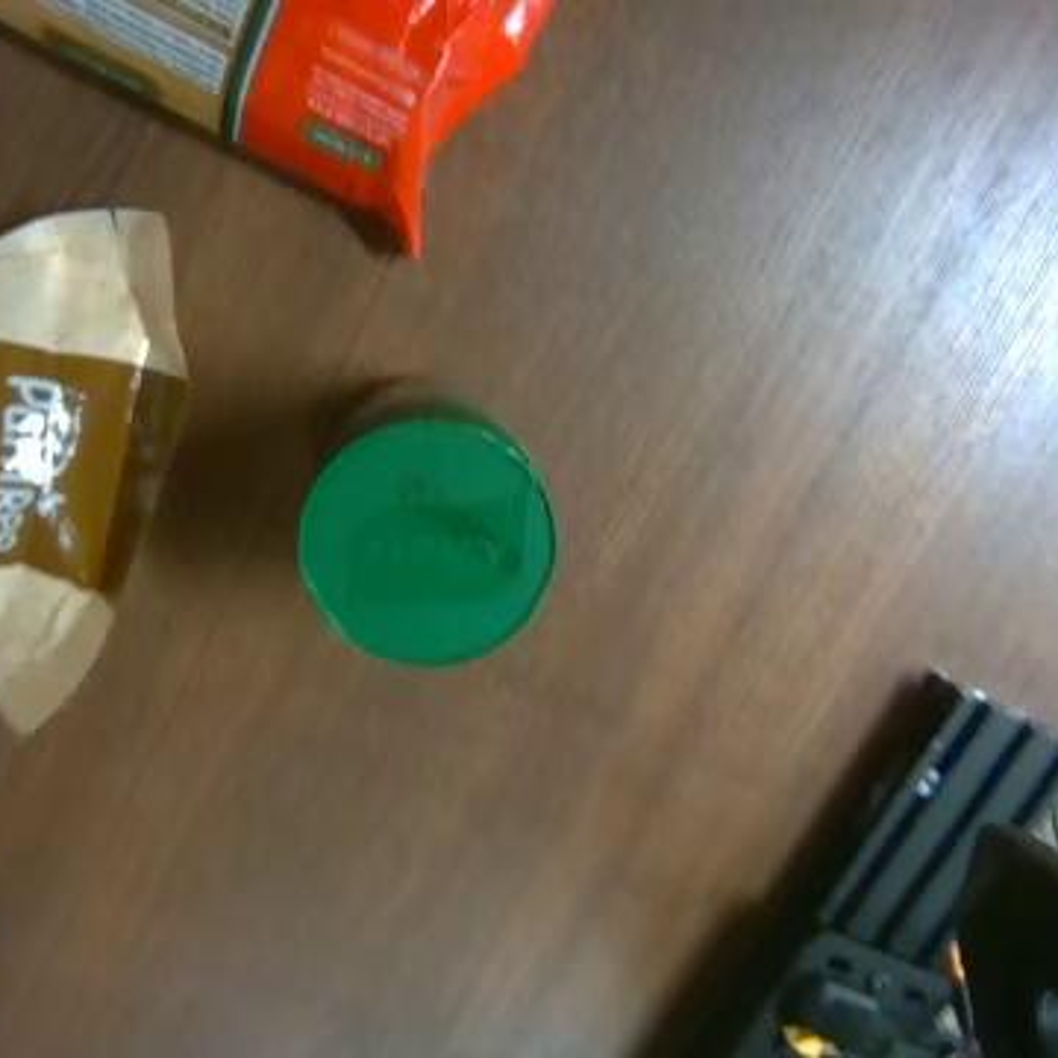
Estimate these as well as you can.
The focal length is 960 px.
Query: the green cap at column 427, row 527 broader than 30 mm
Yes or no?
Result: Yes
